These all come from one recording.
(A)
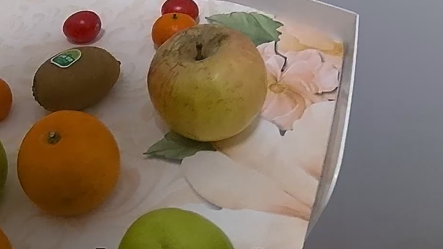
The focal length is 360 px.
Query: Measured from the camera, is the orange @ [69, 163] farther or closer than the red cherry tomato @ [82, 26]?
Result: Closer.
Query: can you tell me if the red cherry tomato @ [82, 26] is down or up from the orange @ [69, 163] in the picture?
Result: Up.
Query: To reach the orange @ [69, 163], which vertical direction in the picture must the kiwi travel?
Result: Down.
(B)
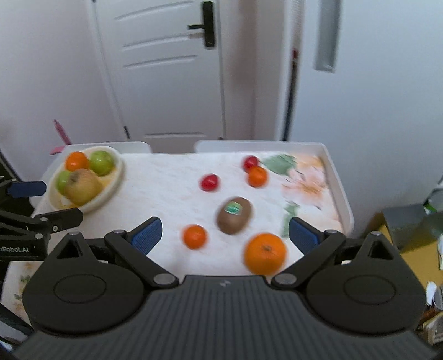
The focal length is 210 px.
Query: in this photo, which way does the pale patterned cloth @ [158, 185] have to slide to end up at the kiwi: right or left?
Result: Right.
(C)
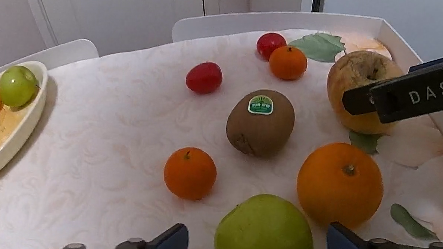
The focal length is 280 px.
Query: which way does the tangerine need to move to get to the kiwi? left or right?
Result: Left.
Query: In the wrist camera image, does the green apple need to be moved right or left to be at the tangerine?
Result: Right.
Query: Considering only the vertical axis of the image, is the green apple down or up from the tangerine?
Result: Down.
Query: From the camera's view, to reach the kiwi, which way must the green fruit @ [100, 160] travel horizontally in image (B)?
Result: Right.
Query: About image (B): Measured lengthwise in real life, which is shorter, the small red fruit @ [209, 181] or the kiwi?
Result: The small red fruit.
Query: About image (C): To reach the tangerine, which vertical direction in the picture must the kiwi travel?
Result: Down.
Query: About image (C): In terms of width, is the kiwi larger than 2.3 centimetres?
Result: Yes.
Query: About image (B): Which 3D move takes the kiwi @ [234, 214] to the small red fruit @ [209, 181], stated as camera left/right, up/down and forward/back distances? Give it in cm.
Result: Left 4.0 centimetres; up 4.3 centimetres; forward 7.0 centimetres.
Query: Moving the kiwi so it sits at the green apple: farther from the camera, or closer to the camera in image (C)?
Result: Closer.
